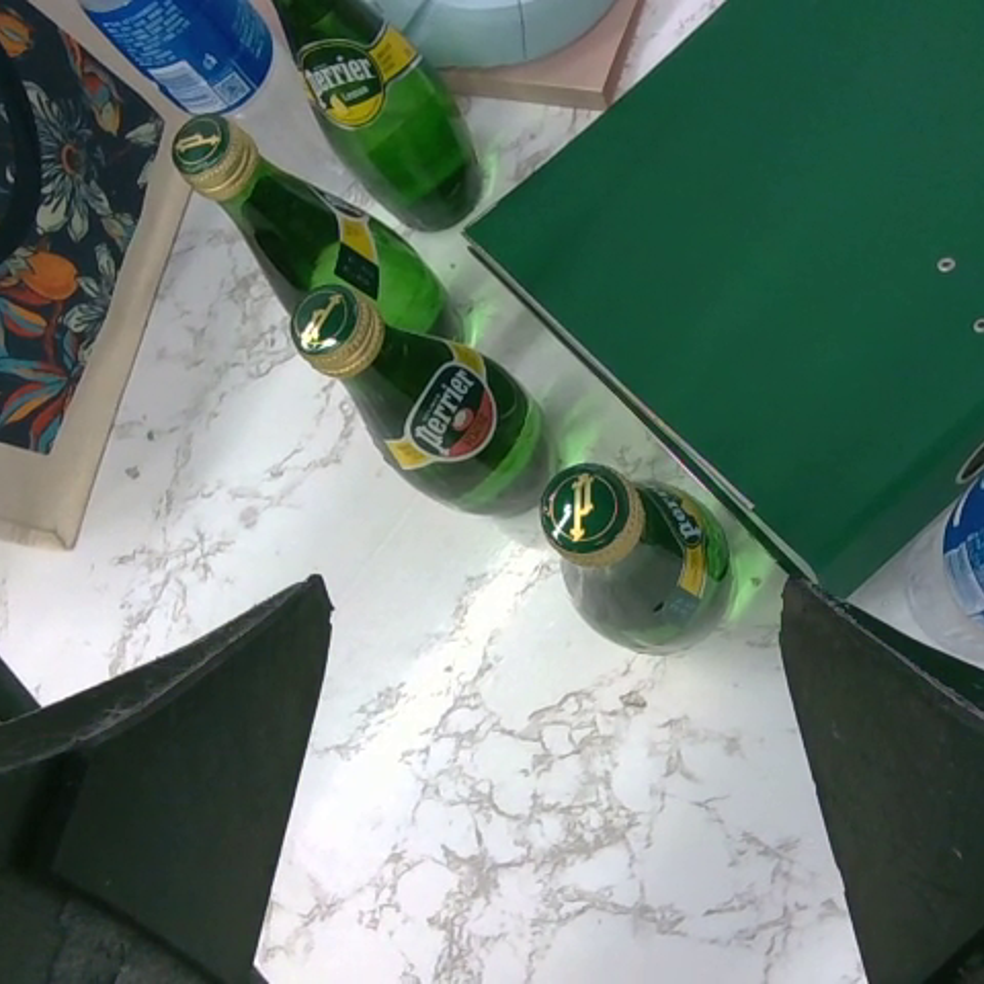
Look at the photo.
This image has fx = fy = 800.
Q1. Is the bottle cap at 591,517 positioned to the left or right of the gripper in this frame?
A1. Right

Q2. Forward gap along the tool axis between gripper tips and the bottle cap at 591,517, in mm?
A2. Approximately 55 millimetres

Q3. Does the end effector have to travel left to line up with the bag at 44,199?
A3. Yes

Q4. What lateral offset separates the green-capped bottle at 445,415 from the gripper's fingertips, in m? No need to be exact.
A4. 0.04 metres to the left

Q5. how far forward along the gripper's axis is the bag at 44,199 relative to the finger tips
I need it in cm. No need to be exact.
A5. Approximately 33 centimetres

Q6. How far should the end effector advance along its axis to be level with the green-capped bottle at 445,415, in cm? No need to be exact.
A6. Approximately 14 centimetres

